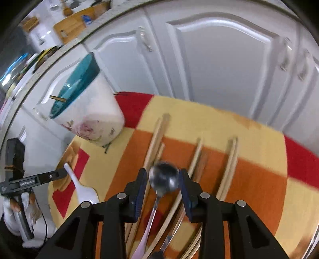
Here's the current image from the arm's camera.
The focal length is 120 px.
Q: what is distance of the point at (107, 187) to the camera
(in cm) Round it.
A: It's about 17 cm away.
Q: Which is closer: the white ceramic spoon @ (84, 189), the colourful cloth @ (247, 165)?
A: The colourful cloth.
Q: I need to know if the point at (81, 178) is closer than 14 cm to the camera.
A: no
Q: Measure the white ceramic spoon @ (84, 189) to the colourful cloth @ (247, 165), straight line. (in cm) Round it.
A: I'd say 27 cm.
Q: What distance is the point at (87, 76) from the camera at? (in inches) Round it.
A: It's about 5 in away.
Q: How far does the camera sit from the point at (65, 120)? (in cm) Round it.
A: 13 cm from the camera.
